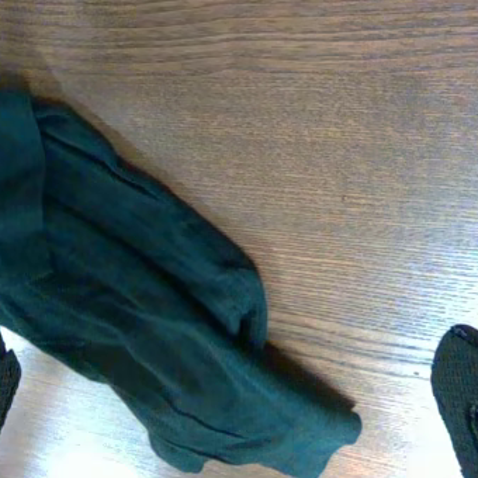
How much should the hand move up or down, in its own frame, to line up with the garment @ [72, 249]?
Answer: Down 2.4 in
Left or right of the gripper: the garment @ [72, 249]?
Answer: Left
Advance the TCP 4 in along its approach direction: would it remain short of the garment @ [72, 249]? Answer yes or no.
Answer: Yes
